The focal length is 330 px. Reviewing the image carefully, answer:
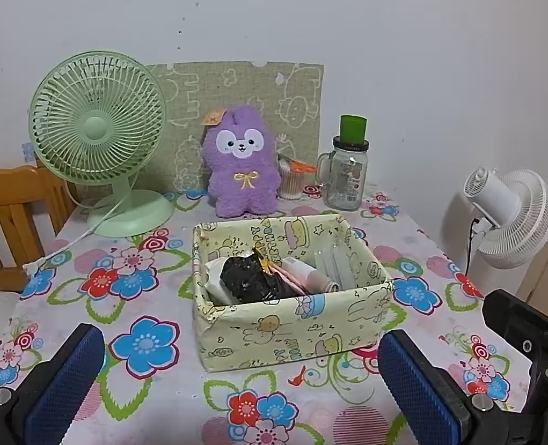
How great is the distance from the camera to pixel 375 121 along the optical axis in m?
0.739

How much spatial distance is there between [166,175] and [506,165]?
1.034m

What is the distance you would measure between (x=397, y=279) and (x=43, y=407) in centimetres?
48.8

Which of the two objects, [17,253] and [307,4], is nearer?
[307,4]

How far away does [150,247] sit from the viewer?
52.2cm

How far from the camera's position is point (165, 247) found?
0.524 m

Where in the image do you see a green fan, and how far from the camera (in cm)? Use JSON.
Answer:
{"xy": [99, 126], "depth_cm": 40.4}

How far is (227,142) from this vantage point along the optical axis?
0.607m

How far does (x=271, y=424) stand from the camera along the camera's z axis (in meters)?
0.271

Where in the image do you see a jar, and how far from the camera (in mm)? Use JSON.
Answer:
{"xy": [348, 175], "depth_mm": 633}

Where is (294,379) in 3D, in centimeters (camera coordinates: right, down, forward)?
(2.5, 16.4, 31.8)

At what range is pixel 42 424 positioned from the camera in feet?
0.182

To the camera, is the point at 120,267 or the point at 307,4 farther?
the point at 307,4

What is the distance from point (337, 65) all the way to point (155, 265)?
55.3 cm

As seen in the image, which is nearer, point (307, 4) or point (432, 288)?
point (432, 288)

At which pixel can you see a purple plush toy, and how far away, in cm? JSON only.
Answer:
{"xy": [242, 169], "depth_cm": 60.1}

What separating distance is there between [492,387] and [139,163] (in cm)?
59.8

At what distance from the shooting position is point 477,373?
1.036 feet

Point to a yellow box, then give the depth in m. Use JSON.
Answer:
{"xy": [289, 330], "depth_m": 0.299}

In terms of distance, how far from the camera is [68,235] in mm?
536

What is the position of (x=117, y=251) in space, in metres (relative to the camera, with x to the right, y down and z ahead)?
(-0.258, 0.048, 0.502)
